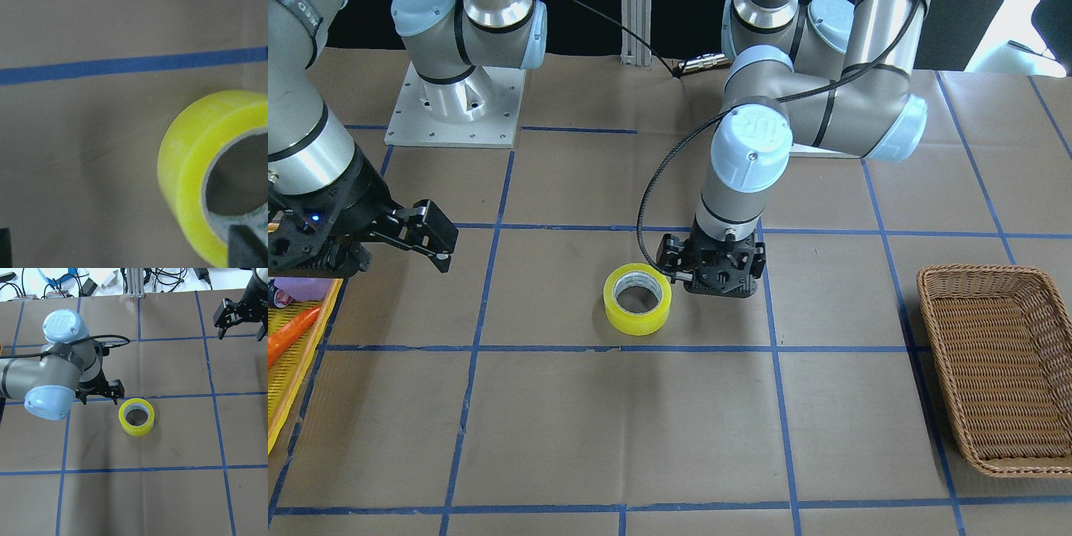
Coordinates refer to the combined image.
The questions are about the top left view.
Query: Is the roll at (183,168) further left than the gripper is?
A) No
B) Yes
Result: A
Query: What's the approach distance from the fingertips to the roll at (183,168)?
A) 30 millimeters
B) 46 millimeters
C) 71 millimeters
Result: B
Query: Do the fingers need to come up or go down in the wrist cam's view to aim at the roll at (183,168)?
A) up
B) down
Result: A
